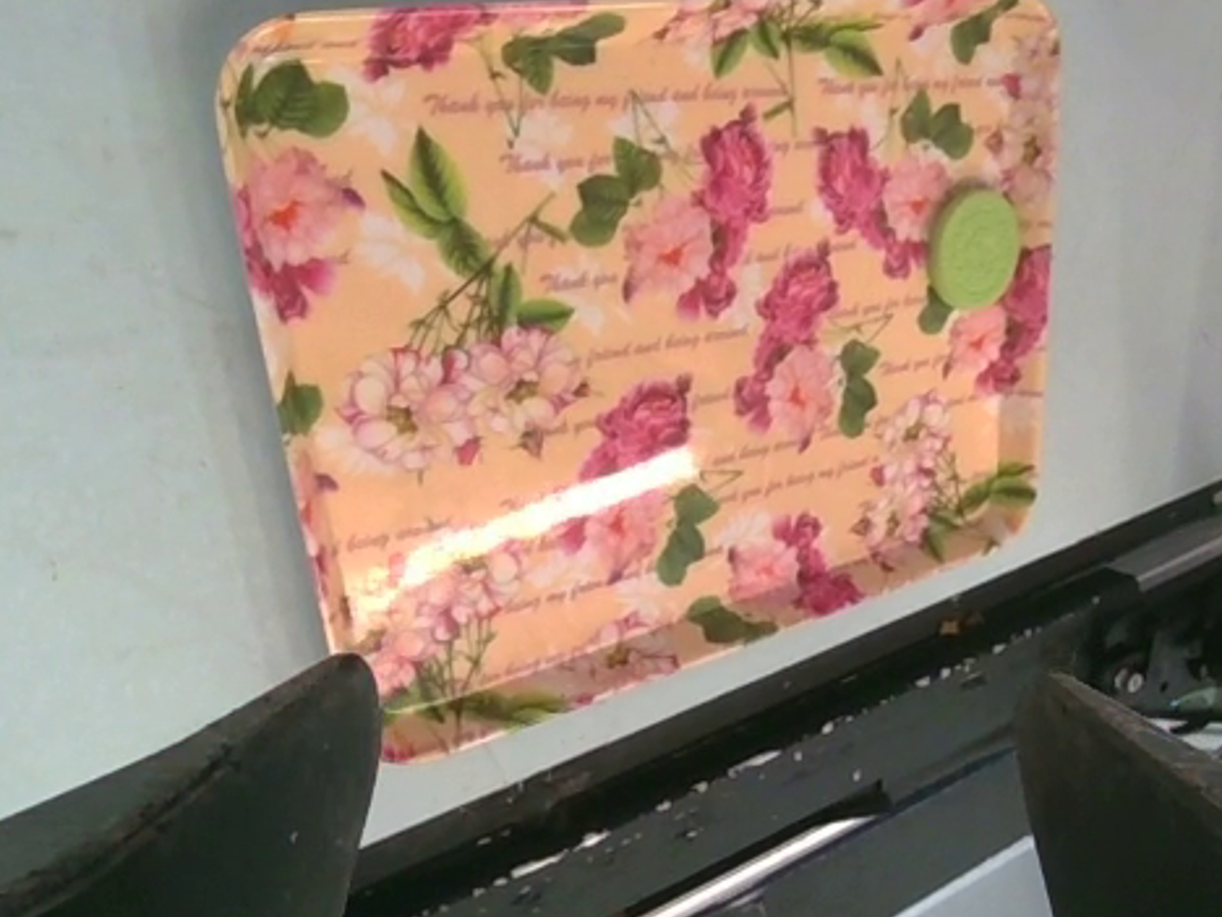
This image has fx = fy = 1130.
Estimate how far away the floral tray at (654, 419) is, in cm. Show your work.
True size ≈ 21.3 cm
Opposite edges: (634, 0), (674, 667)
Size in pixels = √((674 − 634)² + (667 − 0)²) = 668 px
Distance = focal length × true size ÷ size in pixels = 1130 × 21.3 ÷ 668 = 36.0 cm
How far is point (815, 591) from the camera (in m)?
0.432
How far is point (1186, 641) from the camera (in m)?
0.585
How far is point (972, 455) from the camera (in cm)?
46.5
